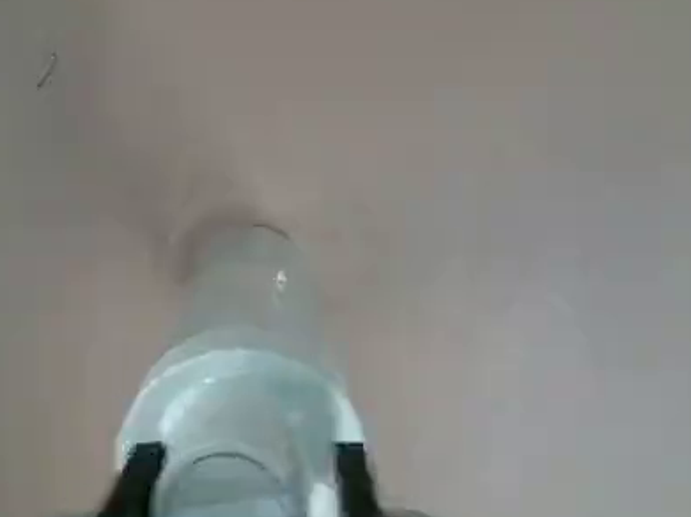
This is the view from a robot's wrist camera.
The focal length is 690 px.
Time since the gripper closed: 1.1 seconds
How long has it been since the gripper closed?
It has been 1.1 seconds since the gripper closed.
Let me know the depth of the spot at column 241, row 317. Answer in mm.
203 mm
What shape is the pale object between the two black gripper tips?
It is roughly cylindrical, with a narrower far end.
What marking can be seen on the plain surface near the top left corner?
There is a small, thin dark line there.
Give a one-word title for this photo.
Grasp
